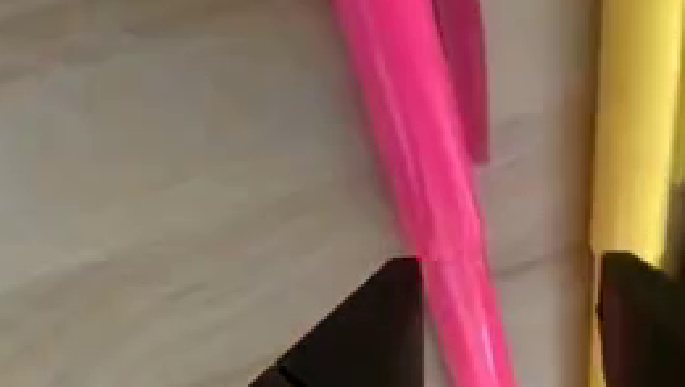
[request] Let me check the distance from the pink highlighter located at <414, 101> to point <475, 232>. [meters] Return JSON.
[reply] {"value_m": 0.020}
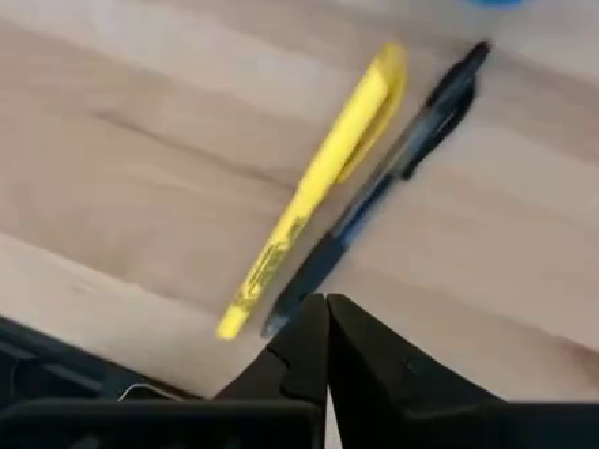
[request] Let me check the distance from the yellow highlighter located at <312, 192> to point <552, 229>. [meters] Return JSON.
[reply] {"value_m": 0.092}
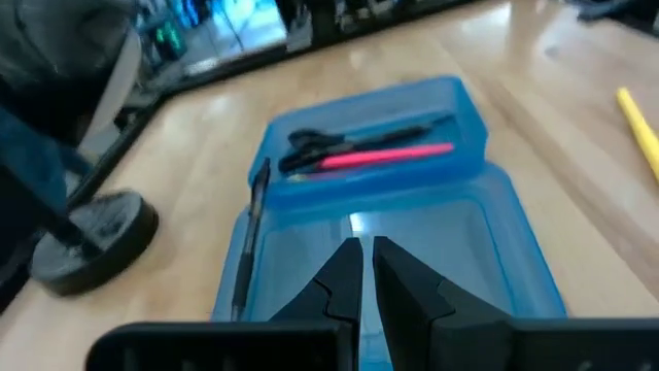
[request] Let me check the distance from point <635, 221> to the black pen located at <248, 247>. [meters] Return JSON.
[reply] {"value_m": 0.275}
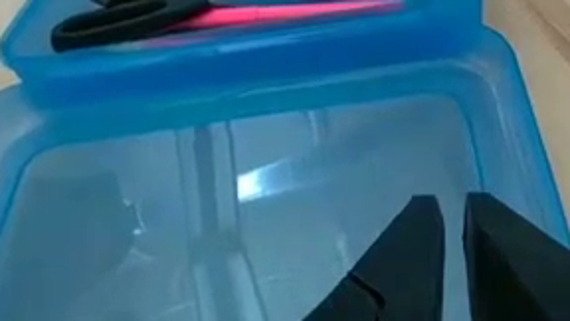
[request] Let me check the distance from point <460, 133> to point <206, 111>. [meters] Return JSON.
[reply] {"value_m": 0.110}
